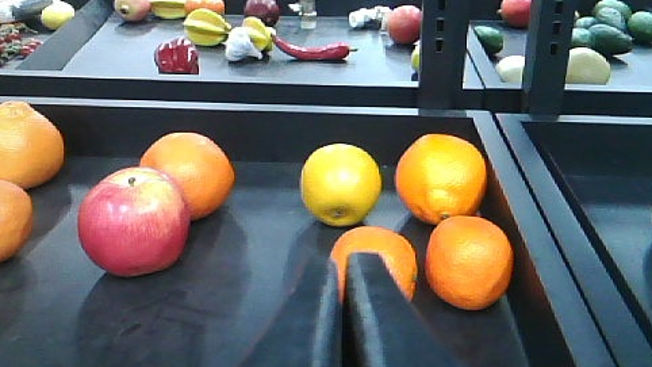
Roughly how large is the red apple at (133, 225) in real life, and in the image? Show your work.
Actual size ≈ 9.7 cm
Endpoints: (133, 167), (133, 275)
Size in the image = 275 - 167 = 108 px
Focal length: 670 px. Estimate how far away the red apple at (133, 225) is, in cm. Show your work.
Depth = focal length · actual size / size in the image = 670 · 9.7 / 108 = 60.2 cm
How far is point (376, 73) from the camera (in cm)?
120.5
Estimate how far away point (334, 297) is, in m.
0.102
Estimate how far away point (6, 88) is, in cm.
92.5
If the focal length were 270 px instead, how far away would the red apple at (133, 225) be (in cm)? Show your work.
Depth = focal length · actual size / size in the image = 270 · 9.7 / 108 = 24.2 cm
